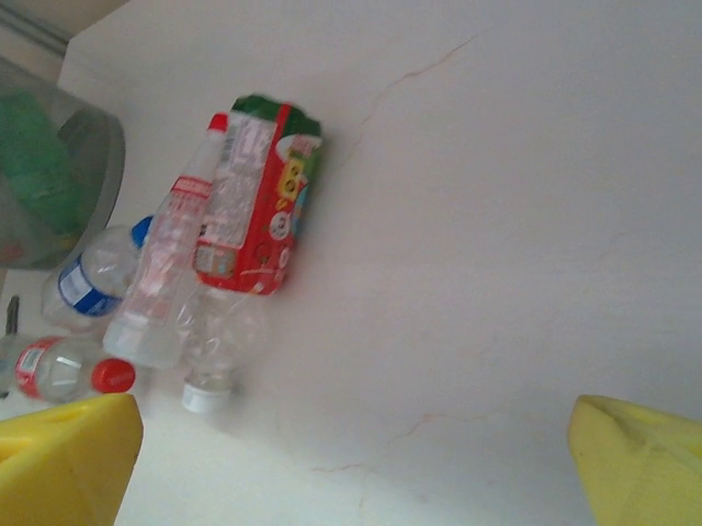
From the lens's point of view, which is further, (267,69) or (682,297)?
(267,69)

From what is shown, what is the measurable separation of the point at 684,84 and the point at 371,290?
0.596ft

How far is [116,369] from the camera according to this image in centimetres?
34.6

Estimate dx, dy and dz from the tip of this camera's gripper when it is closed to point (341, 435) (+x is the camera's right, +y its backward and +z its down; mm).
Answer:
(-6, -159, 68)

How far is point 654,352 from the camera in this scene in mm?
176

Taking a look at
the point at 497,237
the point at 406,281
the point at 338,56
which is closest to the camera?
the point at 497,237

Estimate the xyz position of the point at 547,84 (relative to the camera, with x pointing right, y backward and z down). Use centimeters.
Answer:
(10.5, -22.6, -9.4)

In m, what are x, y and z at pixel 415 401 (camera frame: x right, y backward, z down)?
(0.036, -0.232, 0.075)

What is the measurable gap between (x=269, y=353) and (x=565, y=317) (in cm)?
18.9

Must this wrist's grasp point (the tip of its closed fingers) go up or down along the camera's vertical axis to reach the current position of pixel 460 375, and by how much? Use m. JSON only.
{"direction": "down", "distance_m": 0.024}

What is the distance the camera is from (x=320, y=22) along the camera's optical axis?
34.3 cm

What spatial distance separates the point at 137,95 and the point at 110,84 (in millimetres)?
93

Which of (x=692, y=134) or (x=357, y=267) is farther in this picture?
(x=357, y=267)

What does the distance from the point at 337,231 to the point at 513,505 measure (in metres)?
0.181

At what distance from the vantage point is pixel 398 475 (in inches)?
9.00

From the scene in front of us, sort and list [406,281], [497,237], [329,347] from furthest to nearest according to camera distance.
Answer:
1. [329,347]
2. [406,281]
3. [497,237]

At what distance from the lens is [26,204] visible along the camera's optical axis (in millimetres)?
418

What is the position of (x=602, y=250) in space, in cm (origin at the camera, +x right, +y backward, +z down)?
(11.6, -19.5, -0.6)

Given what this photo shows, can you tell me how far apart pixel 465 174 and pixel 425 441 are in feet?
0.480

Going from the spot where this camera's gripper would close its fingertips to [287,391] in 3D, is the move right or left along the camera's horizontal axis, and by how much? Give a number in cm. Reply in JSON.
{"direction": "left", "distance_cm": 4.1}

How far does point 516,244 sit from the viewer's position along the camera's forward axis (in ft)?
0.717

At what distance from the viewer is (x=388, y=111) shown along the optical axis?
28.4 cm

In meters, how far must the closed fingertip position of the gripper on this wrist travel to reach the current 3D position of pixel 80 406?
0.056

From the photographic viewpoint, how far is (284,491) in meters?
0.268

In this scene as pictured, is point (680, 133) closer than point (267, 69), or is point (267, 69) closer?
point (680, 133)

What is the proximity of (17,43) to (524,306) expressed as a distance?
0.860m

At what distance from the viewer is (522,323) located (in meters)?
0.208
